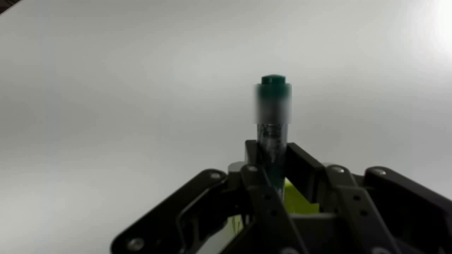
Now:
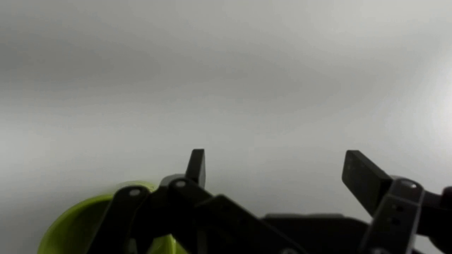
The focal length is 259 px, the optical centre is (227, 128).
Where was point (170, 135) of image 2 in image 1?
hidden
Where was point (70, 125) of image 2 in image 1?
[183, 152]
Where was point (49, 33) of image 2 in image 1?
[138, 85]
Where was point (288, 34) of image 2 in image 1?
[319, 16]
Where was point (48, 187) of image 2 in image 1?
hidden
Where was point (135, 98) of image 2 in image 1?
[223, 113]
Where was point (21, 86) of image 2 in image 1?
[134, 135]
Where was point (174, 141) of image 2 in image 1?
hidden
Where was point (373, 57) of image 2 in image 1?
[393, 10]
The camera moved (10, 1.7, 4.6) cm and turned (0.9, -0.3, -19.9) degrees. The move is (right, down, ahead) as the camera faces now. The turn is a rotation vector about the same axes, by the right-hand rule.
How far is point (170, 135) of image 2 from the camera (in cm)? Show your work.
Match in image 1: hidden, so can't triangulate
Depth ≈ 27.8 cm
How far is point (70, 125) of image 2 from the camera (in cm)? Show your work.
Match in image 1: (183, 152)
Lens distortion: small
Without the rotation = (183, 152) rotated by (-0.9, 0.3, 19.9) degrees = (178, 140)
Disparity in x = 178 - 70 = 108 px
Pixels from centre = 178 - 227 = -49 px
Depth = (focal length × move right - pixels from centre × move ahead) / disparity = (259 × 10 - (-49) × 4.6) / 108 = (2590 - (-225.4)) / 108 = 2815.4 / 108 = 26.1 cm
